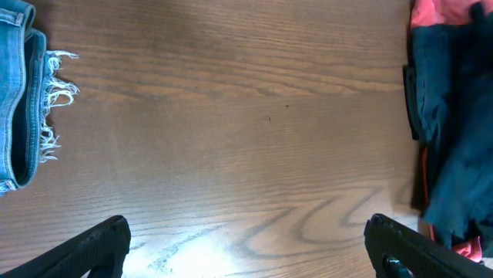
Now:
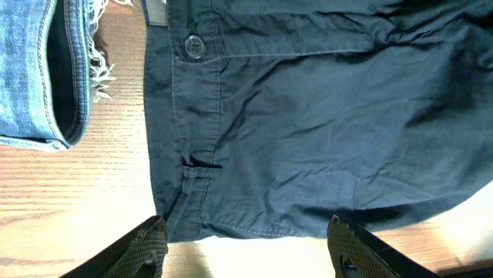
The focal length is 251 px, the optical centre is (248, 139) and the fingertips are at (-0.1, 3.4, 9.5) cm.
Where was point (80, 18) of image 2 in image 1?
[37, 104]
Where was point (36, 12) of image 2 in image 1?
[8, 98]
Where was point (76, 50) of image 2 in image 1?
[31, 125]
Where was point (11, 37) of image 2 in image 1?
out of view
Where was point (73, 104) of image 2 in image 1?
[24, 162]
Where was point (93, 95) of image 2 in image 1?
[41, 156]
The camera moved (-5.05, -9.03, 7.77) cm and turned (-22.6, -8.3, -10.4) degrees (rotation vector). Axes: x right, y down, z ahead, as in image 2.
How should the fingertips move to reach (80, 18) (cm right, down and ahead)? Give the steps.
In image 1: (37, 104)
Lens distortion: small
With the camera's turn undone = (37, 104) rotated by (22.6, 8.3, 10.4) degrees = (83, -37)
Shift in y = -37 − 18 = -55 px
Pixels from centre = -37 − 139 = -176 px
Depth = (focal length × move down − pixels from centre × move ahead) ÷ shift = (251 × (-9.03) − (-176) × 7.77) ÷ (-55) = (-2266.53 − (-1367.52)) ÷ (-55) = -899.01 ÷ (-55) = 16.3 cm
Right of the camera ≈ -11.0 cm
Down from the camera ≈ -8.0 cm
From the fingertips = (right, down, depth) − fingertips = (-11.0, -8.0, 16.3) − (-0.1, 3.4, 9.5) = (-10.9, -11.4, 6.8) cm
Between the fingers? no
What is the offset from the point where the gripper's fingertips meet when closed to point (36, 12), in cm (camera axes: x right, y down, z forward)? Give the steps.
In image 1: (8, 98)
Lens distortion: small
With the camera's turn undone = (8, 98) rotated by (22.6, 8.3, 10.4) degrees = (54, -49)
Shift in y = -49 − 12 = -61 px
Pixels from centre = -49 − 139 = -188 px
Depth = (focal length × move down − pixels from centre × move ahead) ÷ shift = (251 × (-9.03) − (-188) × 7.77) ÷ (-61) = (-2266.53 − (-1460.76)) ÷ (-61) = -805.77 ÷ (-61) = 13.2 cm
Right of the camera ≈ -11.3 cm
Down from the camera ≈ -6.7 cm
From the fingertips = (right, down, depth) − fingertips = (-11.3, -6.7, 13.2) − (-0.1, 3.4, 9.5) = (-11.2, -10.1, 3.7) cm
Between the fingers? no
